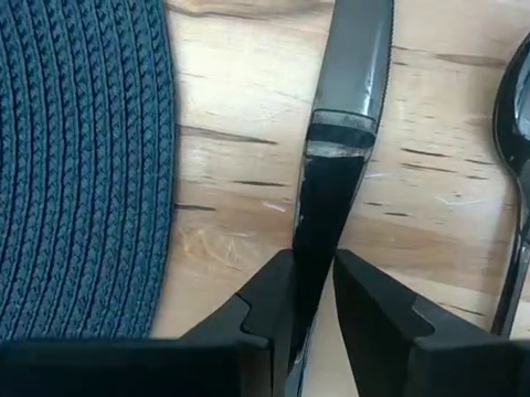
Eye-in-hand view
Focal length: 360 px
Under 0.081 meters from my fingertips to the knife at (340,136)? Write 1 for yes and 0 for no. 1
